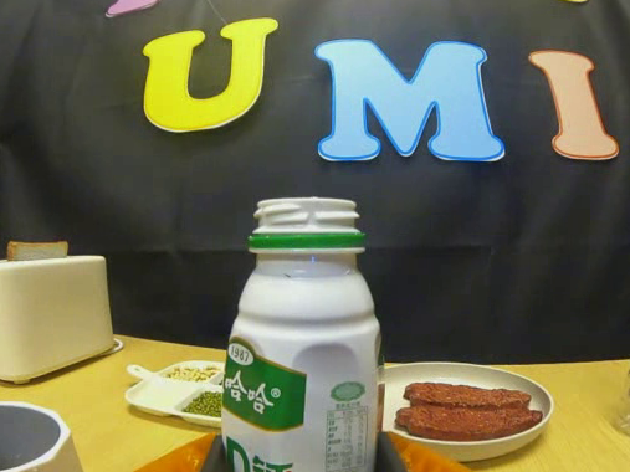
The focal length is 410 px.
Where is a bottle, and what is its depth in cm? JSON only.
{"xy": [300, 399], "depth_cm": 10.9}
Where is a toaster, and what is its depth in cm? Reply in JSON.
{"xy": [35, 303], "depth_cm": 47.9}
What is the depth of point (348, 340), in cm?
11.2
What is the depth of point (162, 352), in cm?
60.9
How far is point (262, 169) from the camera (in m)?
0.778
